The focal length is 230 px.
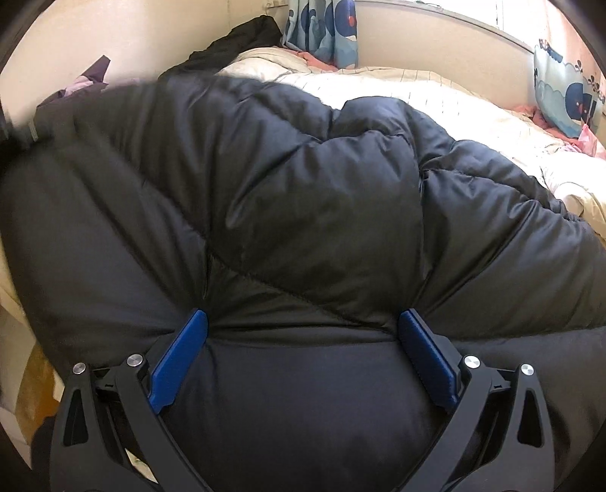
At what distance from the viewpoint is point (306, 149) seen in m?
0.115

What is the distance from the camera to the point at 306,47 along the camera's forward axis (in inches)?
26.80

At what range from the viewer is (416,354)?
9.0 cm

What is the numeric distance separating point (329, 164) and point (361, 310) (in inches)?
2.86

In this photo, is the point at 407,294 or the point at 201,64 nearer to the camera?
the point at 407,294

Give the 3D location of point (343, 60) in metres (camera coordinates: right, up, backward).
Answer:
(0.162, 0.711, -0.677)

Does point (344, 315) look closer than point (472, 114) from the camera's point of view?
Yes

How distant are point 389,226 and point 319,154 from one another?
0.051m

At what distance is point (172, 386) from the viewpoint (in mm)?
70

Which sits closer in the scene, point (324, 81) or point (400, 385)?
point (400, 385)

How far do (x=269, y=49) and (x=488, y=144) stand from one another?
78.5cm

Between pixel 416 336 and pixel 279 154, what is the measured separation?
0.372 feet

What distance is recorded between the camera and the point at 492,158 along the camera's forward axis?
118mm

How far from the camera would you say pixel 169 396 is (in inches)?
2.57

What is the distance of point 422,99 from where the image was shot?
46.8cm

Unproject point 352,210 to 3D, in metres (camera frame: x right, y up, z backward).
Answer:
(0.024, 0.016, -0.106)

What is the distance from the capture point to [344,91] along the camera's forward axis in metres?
0.527

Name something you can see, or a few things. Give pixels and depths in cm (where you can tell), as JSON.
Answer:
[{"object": "jacket", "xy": [303, 189]}, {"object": "cream duvet", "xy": [435, 98], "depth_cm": 46.2}]
